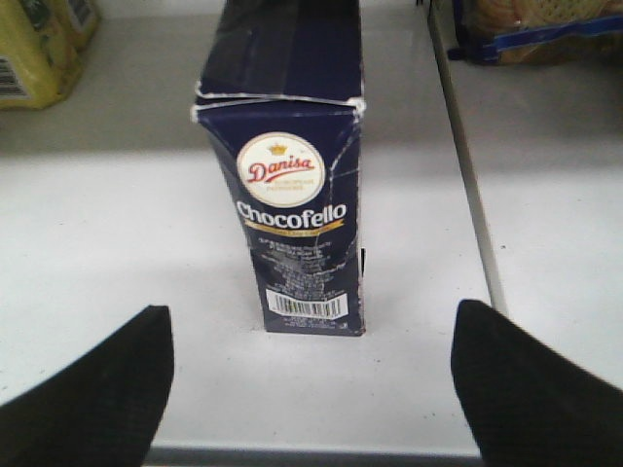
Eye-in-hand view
- How far is the point at (389,75) located from the point at (578,119), in centimetres? Leave out the unit.
= 11.8
- What's the camera's distance to the point at (436,434), in centimetres? Leave out the unit.
= 17.6
- Estimate the distance that separates the point at (170,83) and the point at (352,446). Use centimetres. Leave out the unit.
= 26.9
- Distance of the point at (352,446) from the lens, in centimetres? Leave out the unit.
= 17.5
